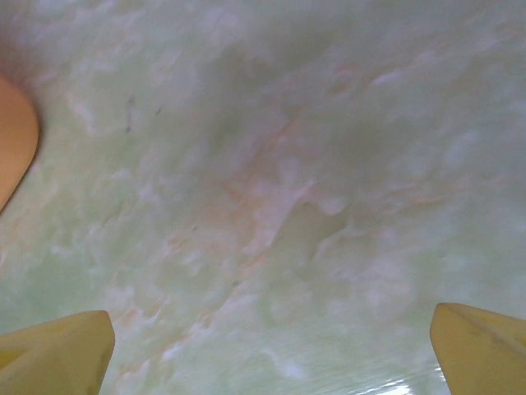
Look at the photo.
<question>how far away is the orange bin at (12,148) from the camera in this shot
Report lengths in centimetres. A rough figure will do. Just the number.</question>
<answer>21</answer>
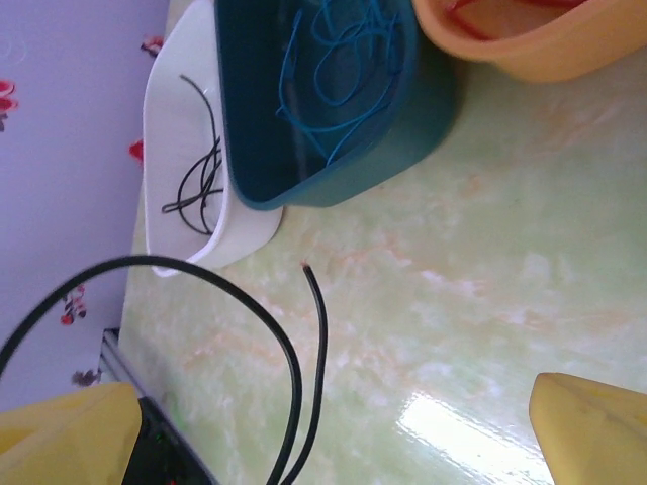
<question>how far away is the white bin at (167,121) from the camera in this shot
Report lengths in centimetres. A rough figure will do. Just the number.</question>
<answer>45</answer>
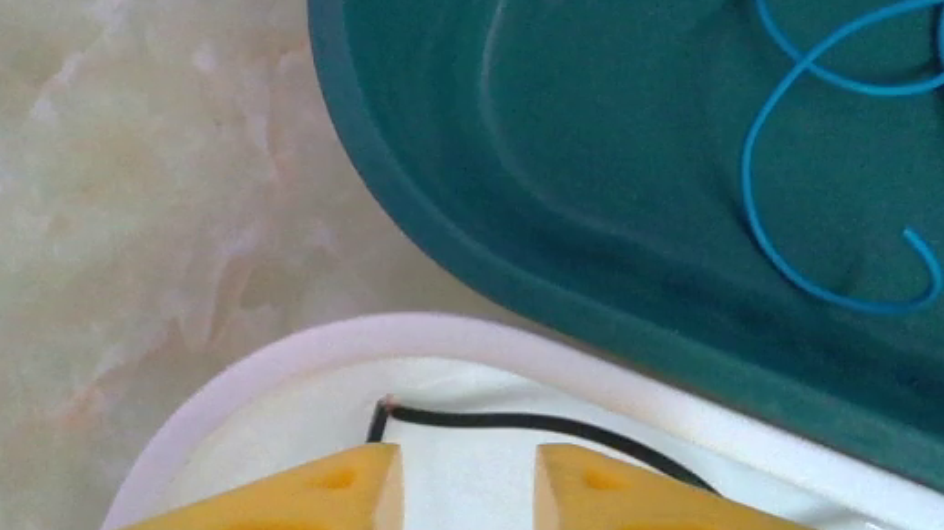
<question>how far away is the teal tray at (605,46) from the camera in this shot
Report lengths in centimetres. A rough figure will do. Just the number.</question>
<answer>15</answer>
